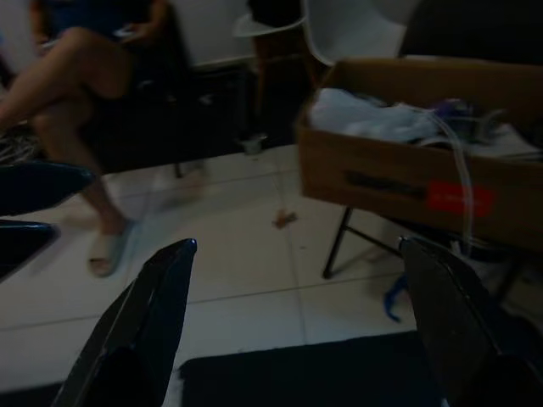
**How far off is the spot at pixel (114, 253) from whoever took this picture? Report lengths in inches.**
46.0in

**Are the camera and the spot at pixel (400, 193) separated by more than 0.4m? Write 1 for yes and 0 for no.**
1

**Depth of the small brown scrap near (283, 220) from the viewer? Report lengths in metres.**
1.204m

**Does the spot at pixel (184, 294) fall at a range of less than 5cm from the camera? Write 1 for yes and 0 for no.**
0

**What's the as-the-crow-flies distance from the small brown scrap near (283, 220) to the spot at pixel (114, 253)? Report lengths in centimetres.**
58.3cm

